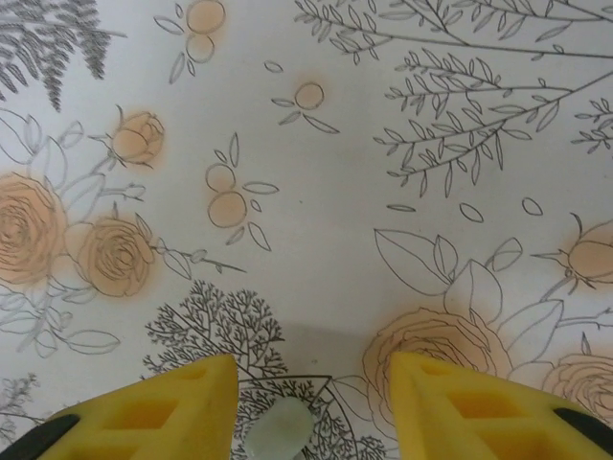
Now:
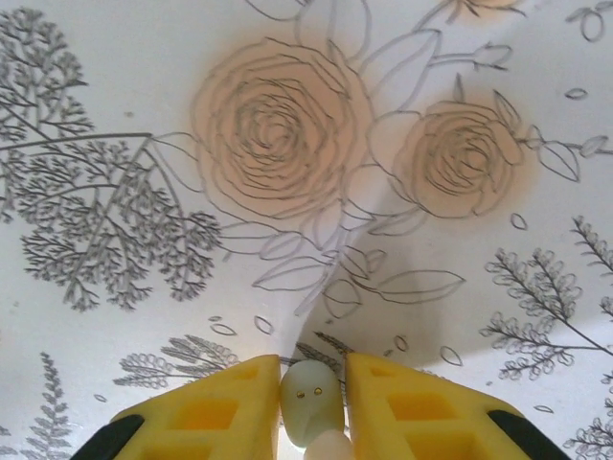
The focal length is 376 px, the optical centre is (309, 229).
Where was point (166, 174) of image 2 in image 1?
[342, 406]
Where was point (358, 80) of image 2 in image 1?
[497, 338]
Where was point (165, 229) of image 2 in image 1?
[340, 449]
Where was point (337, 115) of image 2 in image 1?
[480, 364]
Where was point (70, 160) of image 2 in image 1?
[269, 393]
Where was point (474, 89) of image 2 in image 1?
[599, 344]
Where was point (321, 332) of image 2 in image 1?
out of view
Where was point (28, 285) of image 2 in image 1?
out of view
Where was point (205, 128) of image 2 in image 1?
[373, 373]
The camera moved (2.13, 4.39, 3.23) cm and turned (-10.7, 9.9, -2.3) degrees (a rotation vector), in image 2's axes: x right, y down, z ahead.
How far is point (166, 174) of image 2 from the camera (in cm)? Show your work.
Match in image 1: (342, 406)
Lens distortion: small
Without the rotation = (342, 406) rotated by (10.7, -9.9, 2.3) degrees = (271, 326)
Disparity in y = 326 - 174 = 152 px
Pixels from centre = 326 - 229 = 97 px
Depth = (focal length * move down - pixels from centre * move ahead) / disparity = (376 * 4.39 - 97 * 3.23) / 152 = (1650.64 - 313.31) / 152 = 1337.33 / 152 = 8.8 cm
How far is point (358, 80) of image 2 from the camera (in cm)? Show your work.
Match in image 1: (497, 338)
Lens distortion: small
Without the rotation = (497, 338) rotated by (10.7, -9.9, 2.3) degrees = (414, 266)
Disparity in y = 266 - 80 = 186 px
Pixels from centre = 266 - 229 = 37 px
Depth = (focal length * move down - pixels from centre * move ahead) / disparity = (376 * 4.39 - 37 * 3.23) / 186 = (1650.64 - 119.51) / 186 = 1531.13 / 186 = 8.2 cm
